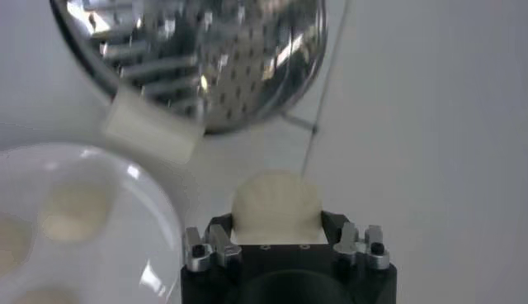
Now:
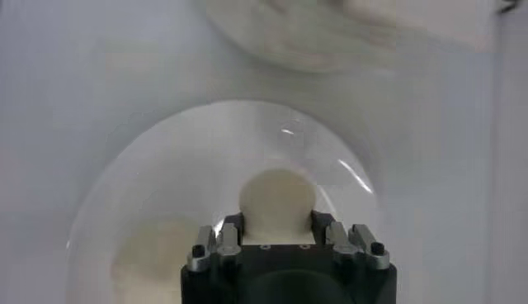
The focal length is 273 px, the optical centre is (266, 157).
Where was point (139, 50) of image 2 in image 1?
[21, 91]
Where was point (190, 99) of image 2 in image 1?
[53, 135]
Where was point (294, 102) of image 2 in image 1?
[139, 155]
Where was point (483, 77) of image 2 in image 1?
[291, 169]
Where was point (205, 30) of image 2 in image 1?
[83, 90]
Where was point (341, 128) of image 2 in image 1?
[173, 181]
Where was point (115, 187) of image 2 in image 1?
out of view
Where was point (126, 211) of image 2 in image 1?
out of view
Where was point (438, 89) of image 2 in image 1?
[256, 170]
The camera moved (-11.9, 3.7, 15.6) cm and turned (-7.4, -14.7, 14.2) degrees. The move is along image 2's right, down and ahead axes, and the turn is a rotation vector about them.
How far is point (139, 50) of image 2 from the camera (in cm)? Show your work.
Match in image 1: (21, 91)
Lens distortion: small
Without the rotation = (21, 91) rotated by (7.4, 14.7, -14.2) degrees = (111, 113)
Parallax in y = 113 - 50 = 63 px
Pixels from centre = 113 - 157 = -44 px
Depth = (focal length * move down - pixels from centre * move ahead) / parallax = (273 * 3.7 - (-44) * 15.6) / 63 = (1010.1 - (-686.4)) / 63 = 1696.5 / 63 = 26.9 cm
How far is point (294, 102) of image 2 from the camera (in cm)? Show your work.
Match in image 1: (139, 155)
Lens distortion: small
Without the rotation = (139, 155) rotated by (7.4, 14.7, -14.2) degrees = (215, 142)
Parallax in x = 215 - 294 = -79 px
Pixels from centre = 215 - 266 = -51 px
Depth = (focal length * move right - pixels from centre * move ahead) / parallax = (273 * (-11.9) - (-51) * 15.6) / (-79) = (-3248.7 - (-795.6)) / (-79) = -2453.1 / (-79) = 31.1 cm
